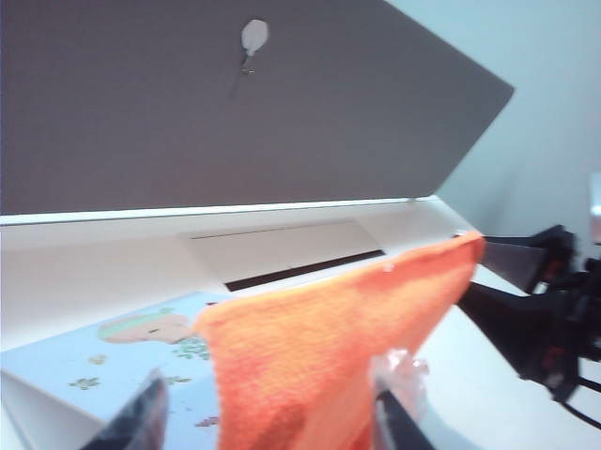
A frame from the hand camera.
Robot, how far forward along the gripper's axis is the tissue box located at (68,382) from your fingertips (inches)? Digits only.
4.6

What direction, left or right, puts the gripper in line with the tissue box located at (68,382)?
left

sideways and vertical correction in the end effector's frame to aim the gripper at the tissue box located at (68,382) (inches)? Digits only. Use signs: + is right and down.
[-5.5, 5.2]

